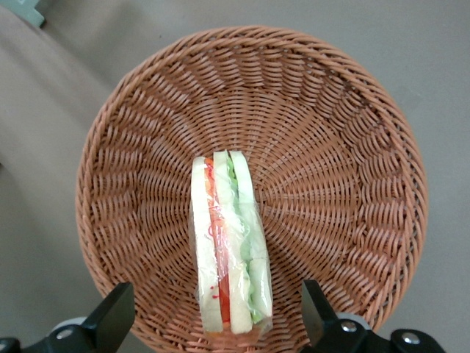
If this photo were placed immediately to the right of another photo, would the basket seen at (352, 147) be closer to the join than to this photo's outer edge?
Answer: no
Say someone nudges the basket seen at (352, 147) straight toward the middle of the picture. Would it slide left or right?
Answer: left
